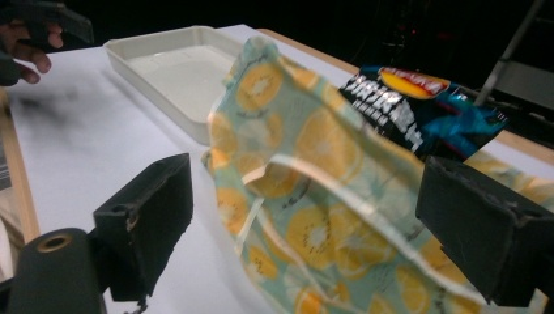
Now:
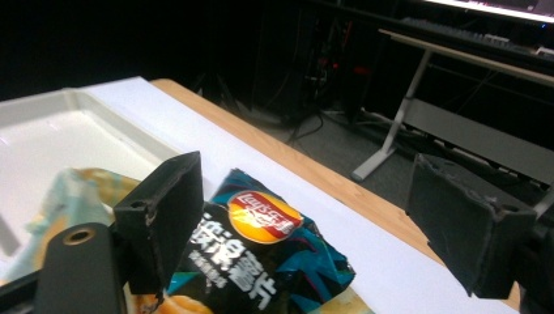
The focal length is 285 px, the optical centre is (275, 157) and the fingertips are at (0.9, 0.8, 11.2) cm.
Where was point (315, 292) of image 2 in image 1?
[456, 152]
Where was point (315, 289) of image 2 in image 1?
[456, 150]
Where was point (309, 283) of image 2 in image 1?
[448, 147]
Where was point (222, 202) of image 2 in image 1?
[373, 69]
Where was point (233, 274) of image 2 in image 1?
[393, 115]
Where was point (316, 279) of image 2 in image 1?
[457, 140]
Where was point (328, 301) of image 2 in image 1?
[471, 156]
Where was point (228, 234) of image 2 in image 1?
[384, 88]
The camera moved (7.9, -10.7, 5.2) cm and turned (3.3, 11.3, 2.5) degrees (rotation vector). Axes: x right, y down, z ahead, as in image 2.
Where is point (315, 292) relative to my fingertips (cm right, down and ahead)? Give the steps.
Same point in image 1: (456, 152)
Lens distortion: small
With the camera's turn undone = (456, 152) rotated by (-3.3, -11.3, -2.5) degrees = (385, 162)
Shift in y = 162 - 292 = -130 px
Pixels from centre = 162 - 157 = 5 px
Depth = (focal length · move down - pixels from centre · move ahead) / shift = (285 · (-10.7) - 5 · 5.2) / (-130) = (-3049.5 - 26) / (-130) = -3075.5 / (-130) = 23.7 cm
Right of the camera = (x - centre x) · depth / focal length = (315 - 275) · 23.7 / 285 = 3.3 cm
Down from the camera = (y - centre y) · depth / focal length = (292 - 157) · 23.7 / 285 = 11.2 cm
From the fingertips = (right, down, depth) - fingertips = (3.3, 11.2, 23.7) - (0.9, 0.8, 11.2) = (2.4, 10.4, 12.5) cm
Between the fingers? no
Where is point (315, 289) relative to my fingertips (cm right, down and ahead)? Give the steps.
Same point in image 1: (456, 150)
Lens distortion: small
With the camera's turn undone = (456, 150) rotated by (-3.3, -11.3, -2.5) degrees = (385, 160)
Shift in y = 160 - 289 = -129 px
Pixels from centre = 160 - 157 = 3 px
Depth = (focal length · move down - pixels from centre · move ahead) / shift = (285 · (-10.7) - 3 · 5.2) / (-129) = (-3049.5 - 15.6) / (-129) = -3065.1 / (-129) = 23.8 cm
Right of the camera = (x - centre x) · depth / focal length = (315 - 275) · 23.8 / 285 = 3.3 cm
Down from the camera = (y - centre y) · depth / focal length = (289 - 157) · 23.8 / 285 = 11.0 cm
From the fingertips = (right, down, depth) - fingertips = (3.3, 11.0, 23.8) - (0.9, 0.8, 11.2) = (2.4, 10.2, 12.6) cm
Between the fingers? no
